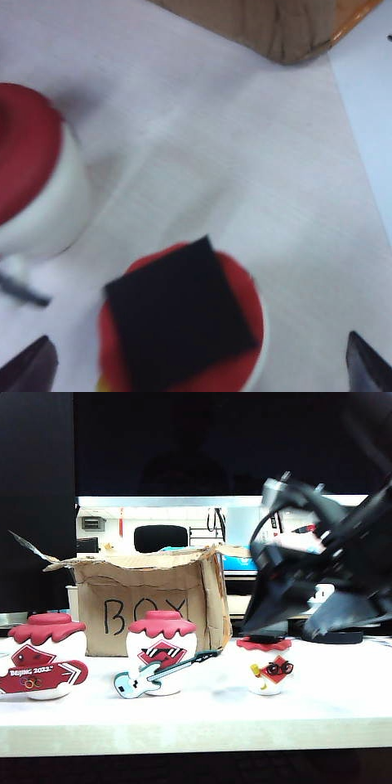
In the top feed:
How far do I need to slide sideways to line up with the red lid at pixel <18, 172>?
65 mm to the left

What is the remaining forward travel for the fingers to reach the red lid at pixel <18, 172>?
about 46 mm

